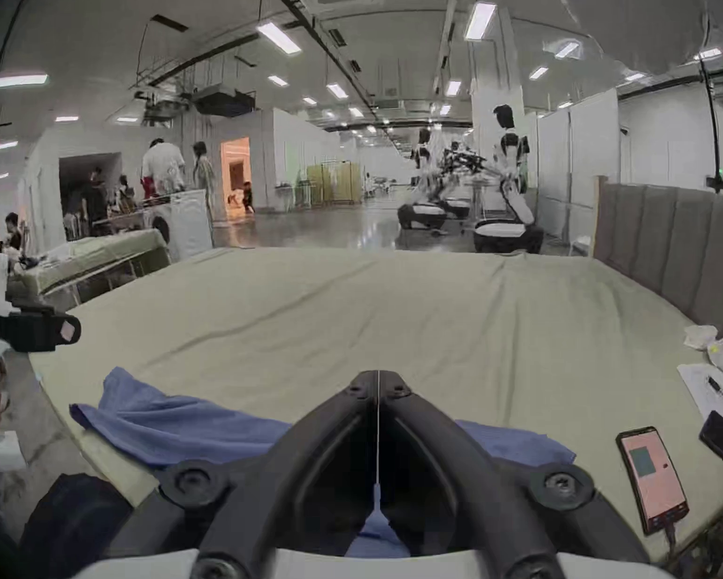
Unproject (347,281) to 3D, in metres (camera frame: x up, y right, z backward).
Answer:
(0.026, -0.043, -0.833)

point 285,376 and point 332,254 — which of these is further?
point 332,254

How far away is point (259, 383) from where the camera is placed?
409mm

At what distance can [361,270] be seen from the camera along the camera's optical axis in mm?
919

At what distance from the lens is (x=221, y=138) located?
650.4 cm

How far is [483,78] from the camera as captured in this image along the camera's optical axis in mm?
4198

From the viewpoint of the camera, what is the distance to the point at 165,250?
1850mm

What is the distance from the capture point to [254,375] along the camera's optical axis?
1.396 ft

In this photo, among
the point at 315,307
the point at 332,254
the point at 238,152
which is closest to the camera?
the point at 315,307

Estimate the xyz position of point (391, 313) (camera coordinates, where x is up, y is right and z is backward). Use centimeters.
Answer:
(-5.7, 7.0, -62.4)

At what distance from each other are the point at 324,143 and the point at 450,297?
808.6 cm

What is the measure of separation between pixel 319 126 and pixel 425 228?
229.64 inches

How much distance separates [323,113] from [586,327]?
8.631 metres

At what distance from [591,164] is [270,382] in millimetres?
3341

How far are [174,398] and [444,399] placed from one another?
406 mm

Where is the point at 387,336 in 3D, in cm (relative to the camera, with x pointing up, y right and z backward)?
(-9.5, 5.1, -53.2)

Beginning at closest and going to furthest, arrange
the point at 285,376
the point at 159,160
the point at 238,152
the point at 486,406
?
1. the point at 486,406
2. the point at 285,376
3. the point at 159,160
4. the point at 238,152

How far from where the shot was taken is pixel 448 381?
396 millimetres

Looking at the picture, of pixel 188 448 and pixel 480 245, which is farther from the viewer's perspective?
pixel 480 245

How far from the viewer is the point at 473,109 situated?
4713 mm

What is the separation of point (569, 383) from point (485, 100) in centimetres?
636.3

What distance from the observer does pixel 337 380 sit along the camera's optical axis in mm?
420

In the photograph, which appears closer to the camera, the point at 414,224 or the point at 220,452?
the point at 220,452
